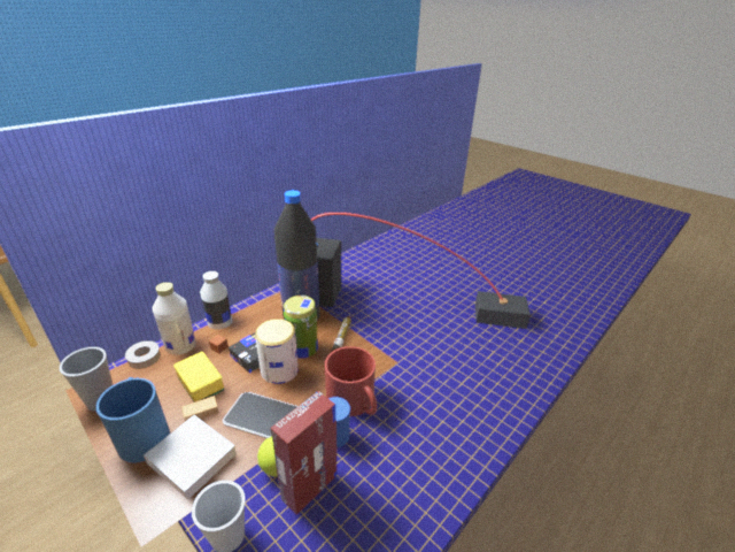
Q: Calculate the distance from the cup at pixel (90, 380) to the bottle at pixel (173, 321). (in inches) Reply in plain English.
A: distance from the cup at pixel (90, 380) to the bottle at pixel (173, 321) is roughly 6.9 inches
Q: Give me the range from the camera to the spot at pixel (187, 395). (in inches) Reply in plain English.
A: The range from the camera to the spot at pixel (187, 395) is 32.0 inches.
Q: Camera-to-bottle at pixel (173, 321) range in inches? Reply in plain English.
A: The depth at the bottle at pixel (173, 321) is 33.7 inches.
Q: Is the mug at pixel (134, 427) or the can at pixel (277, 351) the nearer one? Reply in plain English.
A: Of the mug at pixel (134, 427) and the can at pixel (277, 351), the shallower in depth is the mug.
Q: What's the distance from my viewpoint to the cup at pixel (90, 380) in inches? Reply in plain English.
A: The cup at pixel (90, 380) is at a depth of 28.7 inches.
